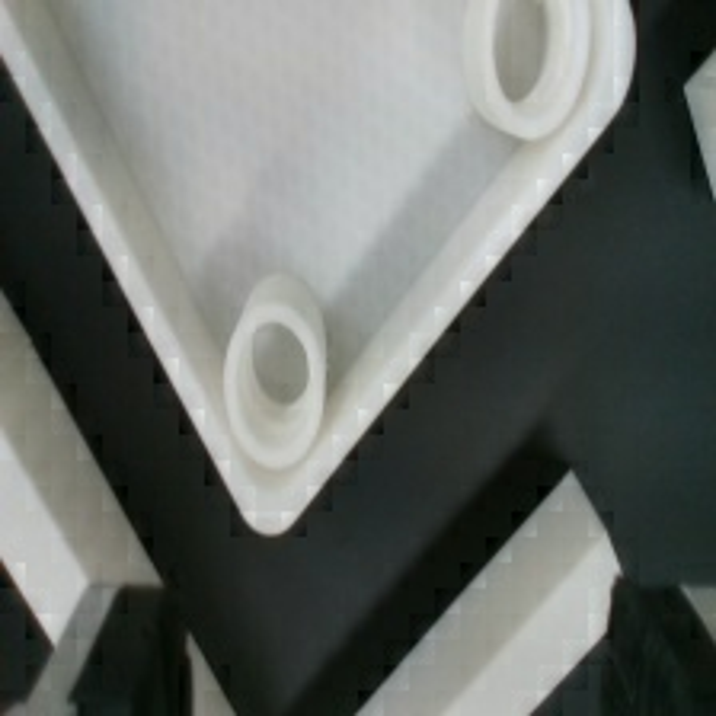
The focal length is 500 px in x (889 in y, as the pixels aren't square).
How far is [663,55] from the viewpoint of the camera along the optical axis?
181 millimetres

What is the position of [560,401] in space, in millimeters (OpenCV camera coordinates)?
(79, 11, 202)

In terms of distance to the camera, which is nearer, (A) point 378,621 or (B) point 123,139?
(B) point 123,139

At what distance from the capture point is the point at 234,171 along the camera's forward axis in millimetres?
181

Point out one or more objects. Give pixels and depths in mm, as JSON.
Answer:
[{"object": "slab", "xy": [353, 193], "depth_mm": 184}, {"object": "white strip", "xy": [513, 592], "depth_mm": 189}]

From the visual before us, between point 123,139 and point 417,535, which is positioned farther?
point 417,535

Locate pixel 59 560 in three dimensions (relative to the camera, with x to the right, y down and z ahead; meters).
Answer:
(-0.104, 0.040, 0.173)

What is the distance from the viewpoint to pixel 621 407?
0.203 meters

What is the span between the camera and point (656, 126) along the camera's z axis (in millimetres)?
185

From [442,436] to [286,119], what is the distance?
0.299 ft

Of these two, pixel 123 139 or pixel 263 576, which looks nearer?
pixel 123 139

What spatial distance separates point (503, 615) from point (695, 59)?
0.133 m

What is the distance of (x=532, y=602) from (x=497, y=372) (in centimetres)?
5.0

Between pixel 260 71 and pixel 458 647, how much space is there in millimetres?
141

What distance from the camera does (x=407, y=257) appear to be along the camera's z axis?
18.9 centimetres

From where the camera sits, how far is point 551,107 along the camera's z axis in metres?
0.156

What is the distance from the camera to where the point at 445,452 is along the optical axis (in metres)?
0.203

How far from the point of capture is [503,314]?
0.195 meters
